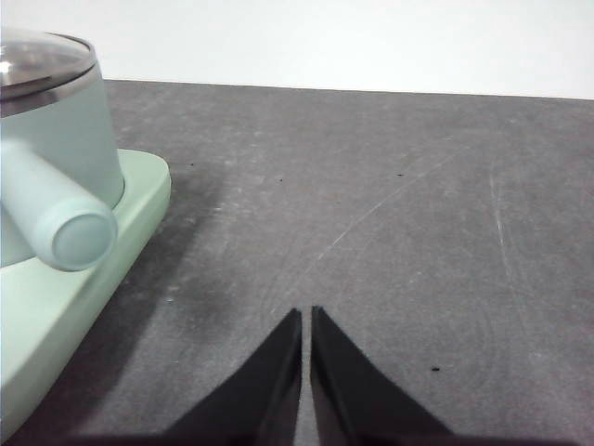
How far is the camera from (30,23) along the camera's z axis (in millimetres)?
667

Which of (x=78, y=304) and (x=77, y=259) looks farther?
(x=78, y=304)

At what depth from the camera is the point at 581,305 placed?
0.29 m

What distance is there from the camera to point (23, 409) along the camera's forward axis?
0.18m

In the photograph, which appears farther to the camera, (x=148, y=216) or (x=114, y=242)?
(x=148, y=216)

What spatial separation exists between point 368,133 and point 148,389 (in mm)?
405

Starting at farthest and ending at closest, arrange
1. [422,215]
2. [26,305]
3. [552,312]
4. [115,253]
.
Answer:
[422,215] > [552,312] > [115,253] > [26,305]

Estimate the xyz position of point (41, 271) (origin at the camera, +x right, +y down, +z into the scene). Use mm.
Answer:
(-141, 27, 225)

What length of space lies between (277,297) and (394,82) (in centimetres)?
49.6

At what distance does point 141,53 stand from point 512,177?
0.58 metres

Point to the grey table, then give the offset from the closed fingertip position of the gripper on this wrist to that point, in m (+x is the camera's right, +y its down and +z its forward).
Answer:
(390, 203), offset (0.080, -0.046, 0.272)

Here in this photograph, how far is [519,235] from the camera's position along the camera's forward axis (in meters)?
0.36

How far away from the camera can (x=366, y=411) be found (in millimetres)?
72

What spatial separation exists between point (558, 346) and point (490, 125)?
0.38 m

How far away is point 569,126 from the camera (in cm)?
56.8

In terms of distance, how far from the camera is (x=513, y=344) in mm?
261

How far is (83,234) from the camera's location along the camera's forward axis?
16.3 centimetres

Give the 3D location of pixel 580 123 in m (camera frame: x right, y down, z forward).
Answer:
(0.381, -0.136, 0.580)
